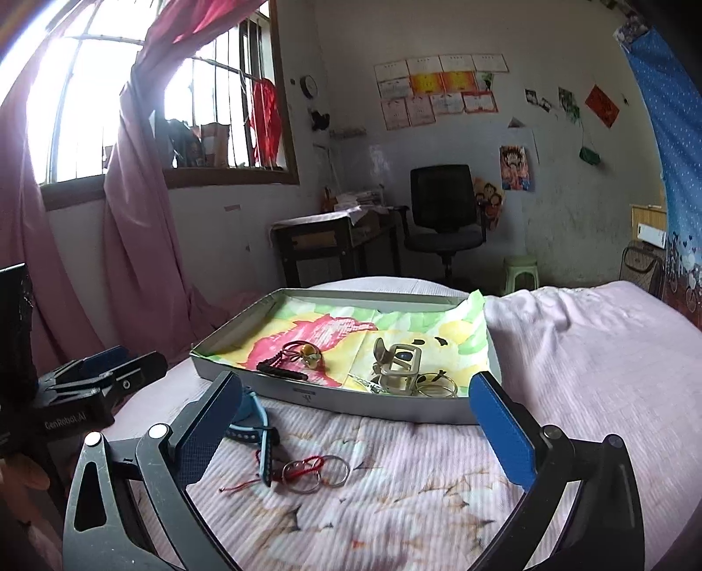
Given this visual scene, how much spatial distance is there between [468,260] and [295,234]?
145.4 centimetres

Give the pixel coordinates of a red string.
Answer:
[300, 473]

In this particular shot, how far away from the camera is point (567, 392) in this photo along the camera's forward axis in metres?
0.217

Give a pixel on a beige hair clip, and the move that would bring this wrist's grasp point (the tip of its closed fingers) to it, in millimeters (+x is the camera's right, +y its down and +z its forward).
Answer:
(397, 364), offset (43, 32, 133)

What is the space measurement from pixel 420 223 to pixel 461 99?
44.75 inches

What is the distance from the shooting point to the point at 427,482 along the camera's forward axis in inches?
6.30

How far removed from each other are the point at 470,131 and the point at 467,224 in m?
0.800

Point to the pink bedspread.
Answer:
[592,351]

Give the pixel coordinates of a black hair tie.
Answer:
(281, 371)

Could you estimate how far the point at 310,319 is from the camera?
441 mm

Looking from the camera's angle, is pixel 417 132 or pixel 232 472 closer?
pixel 232 472

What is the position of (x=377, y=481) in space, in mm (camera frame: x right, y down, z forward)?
(19, 140, 170)

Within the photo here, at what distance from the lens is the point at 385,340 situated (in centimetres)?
36.3

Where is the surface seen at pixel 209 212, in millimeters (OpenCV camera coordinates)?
(-535, -312, 868)

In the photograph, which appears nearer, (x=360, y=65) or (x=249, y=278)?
(x=249, y=278)

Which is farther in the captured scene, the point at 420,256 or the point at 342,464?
the point at 420,256

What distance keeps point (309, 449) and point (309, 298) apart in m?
0.323

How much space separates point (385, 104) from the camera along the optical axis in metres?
1.808

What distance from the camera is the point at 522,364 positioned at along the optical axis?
11.58 inches

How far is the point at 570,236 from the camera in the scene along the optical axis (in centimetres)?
163.5

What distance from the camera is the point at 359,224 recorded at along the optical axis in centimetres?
132.1
